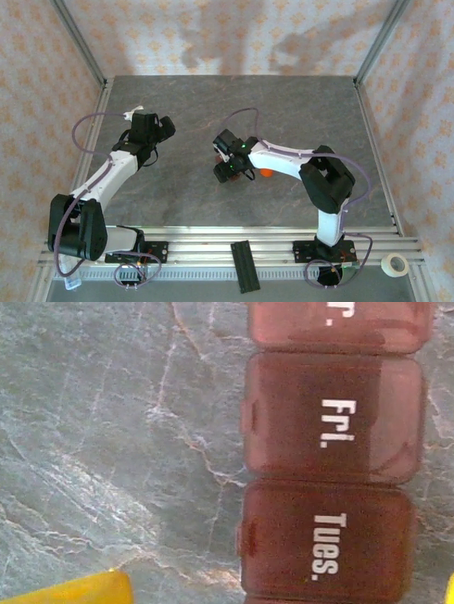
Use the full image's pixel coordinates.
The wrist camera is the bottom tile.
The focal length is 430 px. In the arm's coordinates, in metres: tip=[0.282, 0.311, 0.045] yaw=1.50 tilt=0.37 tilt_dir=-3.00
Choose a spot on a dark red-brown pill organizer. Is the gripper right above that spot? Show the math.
Dark red-brown pill organizer: at (332, 437)
Going straight down, the gripper lands at: (291, 579)
Gap right in the picture ≈ 0.010 m
Gap up in the picture ≈ 0.034 m
Picture right, in the arm's axes = (cos(yaw), sin(yaw)) = (cos(1.50), sin(1.50)) = (0.071, 0.997)
Picture up, in the arm's axes = (-sin(yaw), cos(yaw)) = (-0.997, 0.071)
Move = gap right · picture right + gap up · picture up = 0.010 · (0.071, 0.997) + 0.034 · (-0.997, 0.071) = (-0.033, 0.012) m
Goal = tip + move = (0.282, 0.311) + (-0.033, 0.012) = (0.249, 0.323) m
Distance to move = √((-0.033)² + 0.012²) = 0.035 m
Lined up (within 0.02 m)? 0.035 ≥ 0.02, so no
